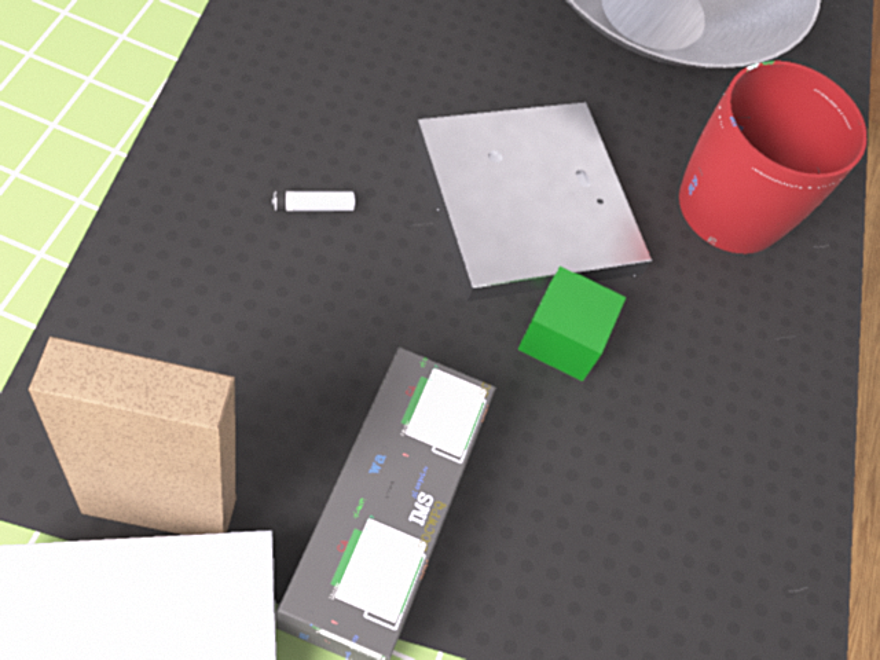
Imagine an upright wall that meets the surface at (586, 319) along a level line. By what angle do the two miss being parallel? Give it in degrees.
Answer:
90°
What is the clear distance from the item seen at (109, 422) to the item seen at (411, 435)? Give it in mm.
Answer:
39 mm
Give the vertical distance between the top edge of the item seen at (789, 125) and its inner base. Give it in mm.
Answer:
83 mm
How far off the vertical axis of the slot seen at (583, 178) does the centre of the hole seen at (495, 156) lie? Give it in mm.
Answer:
54 mm
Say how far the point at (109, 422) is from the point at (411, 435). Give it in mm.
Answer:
156 mm
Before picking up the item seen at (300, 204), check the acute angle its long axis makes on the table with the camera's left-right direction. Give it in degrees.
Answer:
7°
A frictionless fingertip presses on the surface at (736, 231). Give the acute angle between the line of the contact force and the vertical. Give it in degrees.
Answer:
83°
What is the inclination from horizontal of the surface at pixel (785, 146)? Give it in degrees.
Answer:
85°
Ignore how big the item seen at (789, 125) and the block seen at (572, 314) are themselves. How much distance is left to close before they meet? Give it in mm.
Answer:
89 mm
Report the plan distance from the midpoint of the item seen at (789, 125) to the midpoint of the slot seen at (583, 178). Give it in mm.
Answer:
100 mm
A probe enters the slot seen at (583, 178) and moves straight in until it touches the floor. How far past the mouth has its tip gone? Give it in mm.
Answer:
4 mm
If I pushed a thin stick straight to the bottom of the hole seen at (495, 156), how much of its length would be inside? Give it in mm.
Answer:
4 mm
